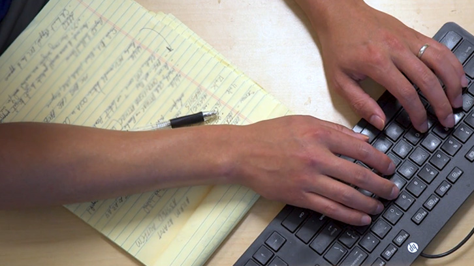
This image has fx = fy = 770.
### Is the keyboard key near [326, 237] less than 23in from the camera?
nope

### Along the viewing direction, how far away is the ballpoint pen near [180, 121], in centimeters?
The depth is 81.3cm.

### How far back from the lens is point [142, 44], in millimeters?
It's roughly 838mm from the lens.

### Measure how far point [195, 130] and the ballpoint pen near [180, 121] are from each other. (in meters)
approx 0.024m

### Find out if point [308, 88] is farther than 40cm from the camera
yep

